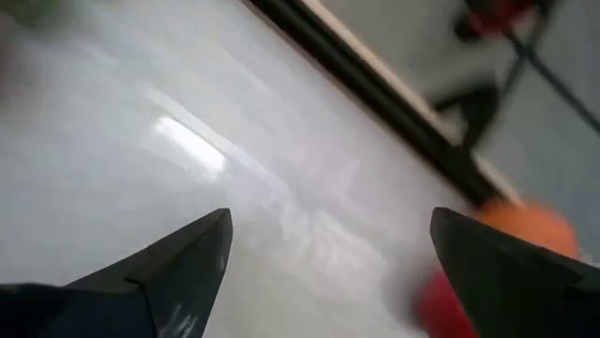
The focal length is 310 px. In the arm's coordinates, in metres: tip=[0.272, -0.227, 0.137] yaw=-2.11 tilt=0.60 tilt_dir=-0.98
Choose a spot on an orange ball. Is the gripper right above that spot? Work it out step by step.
Orange ball: at (530, 222)
Spot straight below the gripper: (265, 223)
Offset right in the image ≈ 0.212 m
Offset up in the image ≈ 0.001 m
Image right, in the arm's axes = (cos(yaw), sin(yaw)) = (cos(-2.11), sin(-2.11)) = (-0.513, -0.858)
Image up, in the arm's axes = (-sin(yaw), cos(yaw)) = (0.858, -0.513)
Move = offset right × image right + offset up × image up = 0.212 × (-0.513, -0.858) + 0.001 × (0.858, -0.513) = (-0.108, -0.182) m
Goal = tip + move = (0.272, -0.227) + (-0.108, -0.182) = (0.164, -0.409) m
Length of the move = √((-0.108)² + (-0.182)²) = 0.212 m
Lined up (within 0.02 m)? 0.212 ≥ 0.02, so no
